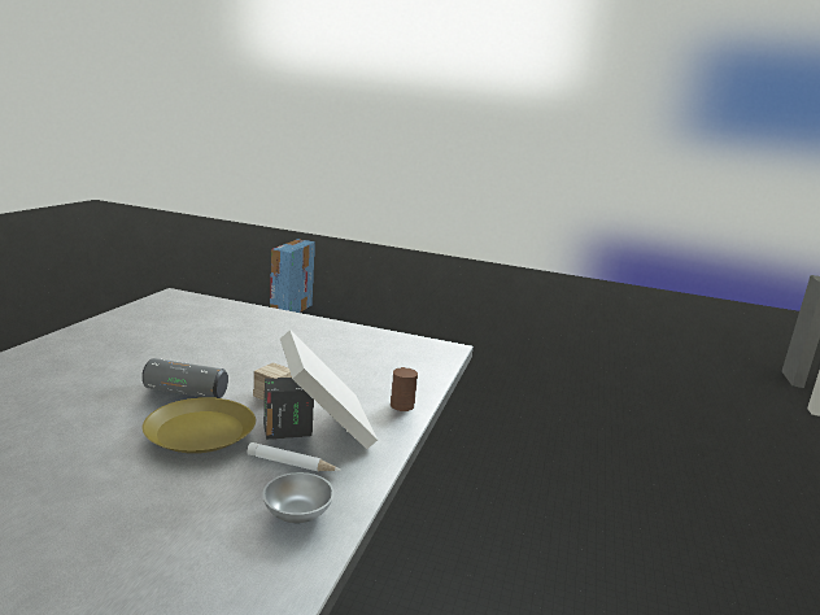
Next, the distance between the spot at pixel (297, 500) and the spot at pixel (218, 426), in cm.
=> 23
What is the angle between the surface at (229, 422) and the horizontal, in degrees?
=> 2
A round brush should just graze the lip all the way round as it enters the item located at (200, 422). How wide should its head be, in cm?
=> 16
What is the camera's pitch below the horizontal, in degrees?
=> 18
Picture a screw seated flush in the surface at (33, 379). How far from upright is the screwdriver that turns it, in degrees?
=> 0
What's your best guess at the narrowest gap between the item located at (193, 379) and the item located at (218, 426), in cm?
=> 1
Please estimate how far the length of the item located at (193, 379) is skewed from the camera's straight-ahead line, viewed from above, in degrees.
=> 83
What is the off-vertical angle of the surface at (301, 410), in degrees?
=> 0
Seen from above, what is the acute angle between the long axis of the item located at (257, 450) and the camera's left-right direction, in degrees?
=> 15
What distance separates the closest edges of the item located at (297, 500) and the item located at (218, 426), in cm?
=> 12
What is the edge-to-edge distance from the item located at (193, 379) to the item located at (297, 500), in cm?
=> 28
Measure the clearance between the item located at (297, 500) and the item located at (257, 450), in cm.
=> 5
